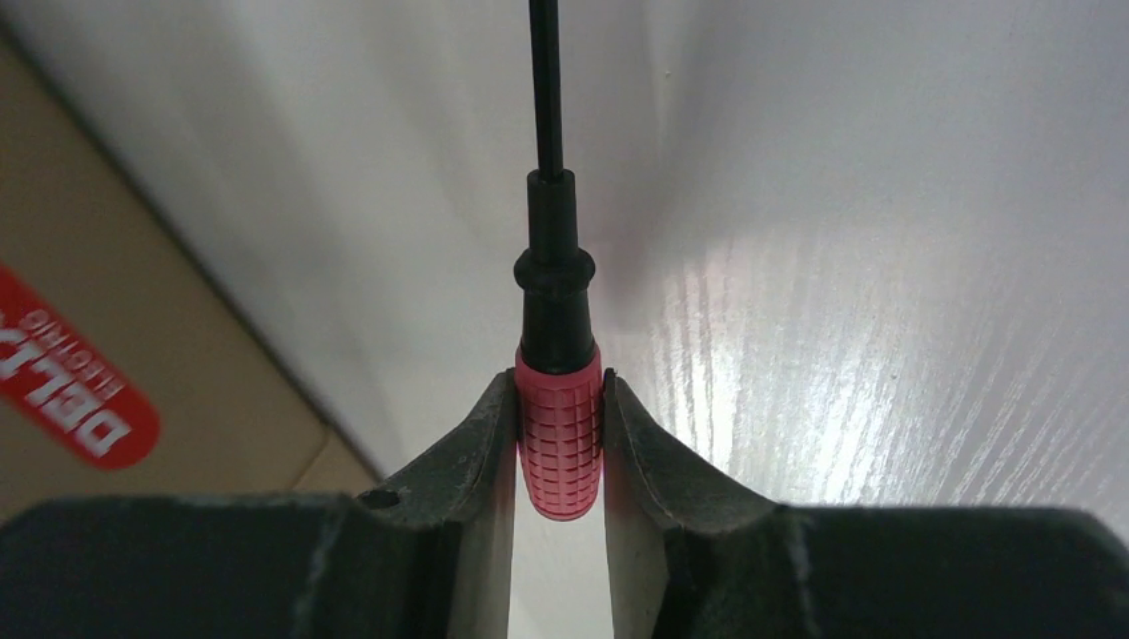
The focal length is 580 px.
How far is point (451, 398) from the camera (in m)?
0.23
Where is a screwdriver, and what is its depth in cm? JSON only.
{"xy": [558, 376], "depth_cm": 12.3}
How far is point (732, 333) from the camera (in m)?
0.16
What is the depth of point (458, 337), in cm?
20.1
